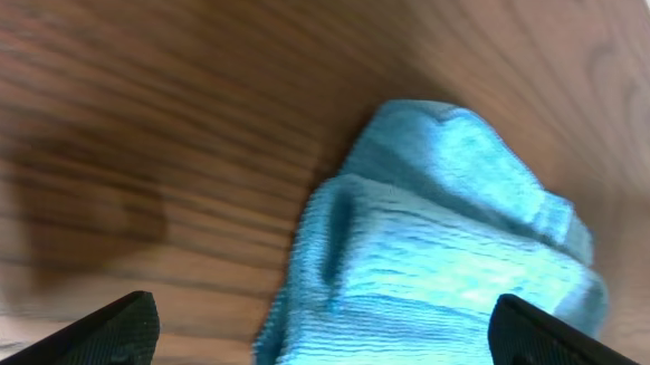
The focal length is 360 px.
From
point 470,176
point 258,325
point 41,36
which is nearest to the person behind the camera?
point 41,36

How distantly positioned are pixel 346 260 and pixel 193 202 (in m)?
0.060

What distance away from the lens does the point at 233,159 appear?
0.126 metres

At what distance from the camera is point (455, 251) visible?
17.0cm

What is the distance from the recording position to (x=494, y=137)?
0.651 feet

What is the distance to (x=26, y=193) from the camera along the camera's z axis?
9.4 cm

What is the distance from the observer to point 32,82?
0.092m

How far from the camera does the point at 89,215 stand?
10.4cm

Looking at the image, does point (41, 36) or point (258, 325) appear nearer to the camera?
point (41, 36)

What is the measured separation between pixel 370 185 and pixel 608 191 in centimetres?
32.8

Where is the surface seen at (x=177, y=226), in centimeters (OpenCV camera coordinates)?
(-4.9, 1.4, 11.9)

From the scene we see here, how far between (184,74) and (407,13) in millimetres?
103

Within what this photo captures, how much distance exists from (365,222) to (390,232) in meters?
0.013

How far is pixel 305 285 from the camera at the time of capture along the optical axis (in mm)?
140

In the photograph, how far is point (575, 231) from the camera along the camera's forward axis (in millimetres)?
286

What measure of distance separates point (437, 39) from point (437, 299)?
126 mm

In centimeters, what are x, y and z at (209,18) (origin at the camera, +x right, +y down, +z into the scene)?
(-3.7, -5.2, 11.4)

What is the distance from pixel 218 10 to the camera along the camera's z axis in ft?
0.377

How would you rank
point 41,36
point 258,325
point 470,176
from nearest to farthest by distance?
point 41,36 < point 258,325 < point 470,176

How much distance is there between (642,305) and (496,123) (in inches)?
19.43

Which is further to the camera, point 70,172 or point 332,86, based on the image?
point 332,86

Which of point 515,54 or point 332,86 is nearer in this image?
point 332,86

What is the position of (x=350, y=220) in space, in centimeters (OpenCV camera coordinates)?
(1.0, 1.5, 14.2)
